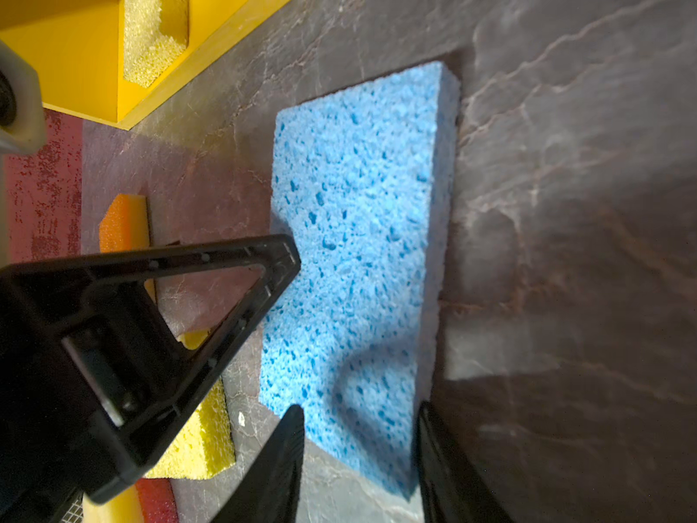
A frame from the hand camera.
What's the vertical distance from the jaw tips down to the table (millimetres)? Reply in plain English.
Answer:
I'd estimate 16mm.
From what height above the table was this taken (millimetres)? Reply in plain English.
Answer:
It's 91mm up.
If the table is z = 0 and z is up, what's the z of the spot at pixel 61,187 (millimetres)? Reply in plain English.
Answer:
Its height is 15mm.
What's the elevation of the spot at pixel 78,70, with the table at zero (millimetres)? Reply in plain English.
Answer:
Its height is 42mm.
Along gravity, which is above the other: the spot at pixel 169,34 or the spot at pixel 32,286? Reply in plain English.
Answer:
It's the spot at pixel 32,286.
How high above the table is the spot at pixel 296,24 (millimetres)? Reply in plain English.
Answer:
Its height is 0mm.
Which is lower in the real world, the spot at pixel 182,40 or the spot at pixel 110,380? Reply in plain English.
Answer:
It's the spot at pixel 182,40.
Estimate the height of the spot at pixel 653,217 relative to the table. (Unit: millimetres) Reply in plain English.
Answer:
Its height is 0mm.
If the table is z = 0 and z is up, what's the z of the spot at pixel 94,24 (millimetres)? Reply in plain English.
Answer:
Its height is 31mm.
